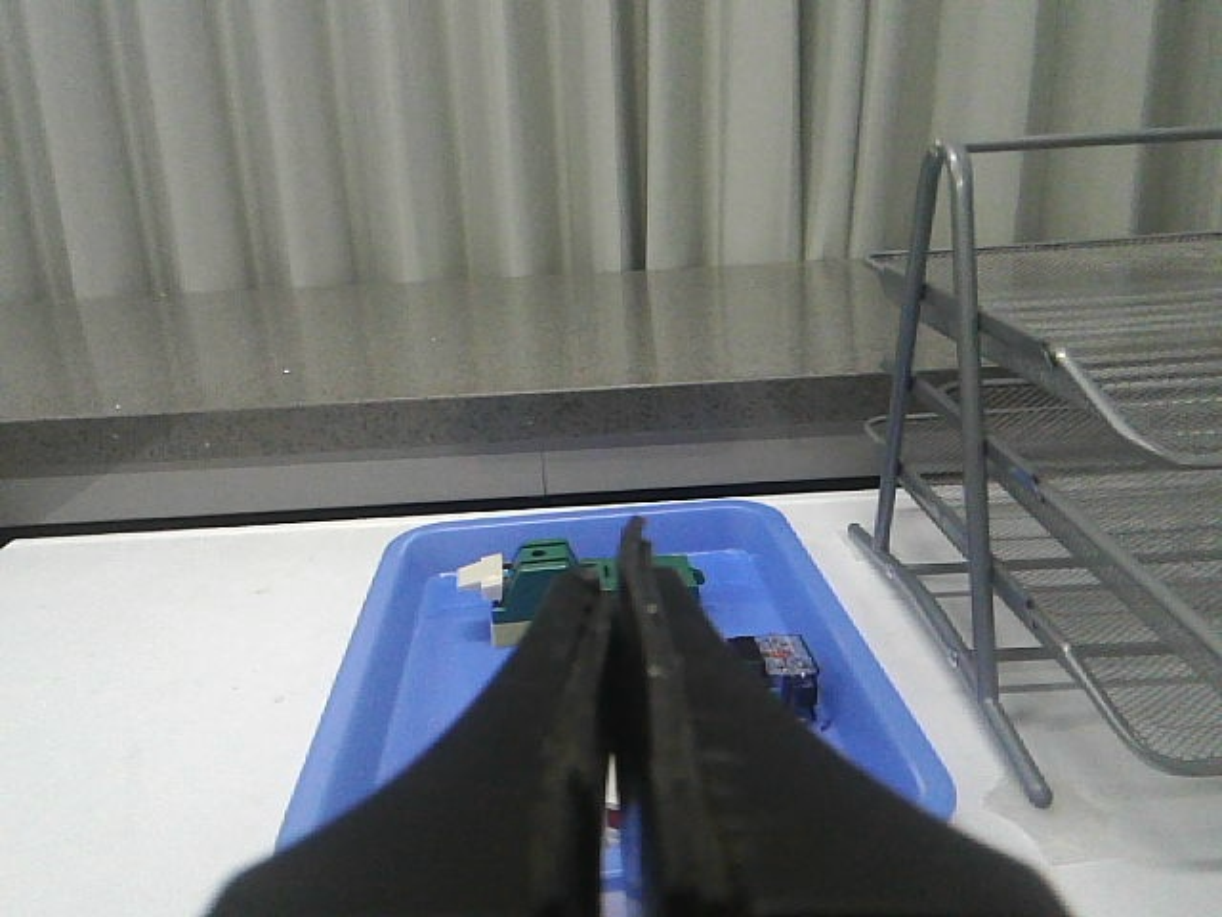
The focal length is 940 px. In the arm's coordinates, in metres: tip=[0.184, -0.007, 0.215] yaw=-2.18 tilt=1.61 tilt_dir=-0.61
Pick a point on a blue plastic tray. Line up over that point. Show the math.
Blue plastic tray: pixel (422, 658)
Going straight down, the gripper lands: below the picture
Offset right in the picture ≈ -0.107 m
Offset up in the picture ≈ 0.361 m
Picture right, in the arm's axes = (cos(yaw), sin(yaw)) = (cos(-2.18), sin(-2.18)) = (-0.572, -0.820)
Picture up, in the arm's axes = (-sin(yaw), cos(yaw)) = (0.820, -0.572)
Move = offset right × picture right + offset up × picture up = -0.107 × (-0.572, -0.820) + 0.361 × (0.820, -0.572) = (0.357, -0.119) m
New position = tip + move = (0.184, -0.007) + (0.357, -0.119) = (0.541, -0.126) m
Length of the move = √(0.357² + (-0.119)²) = 0.376 m
Already lined up (within 0.02 m)? 0.376 ≥ 0.02, so no
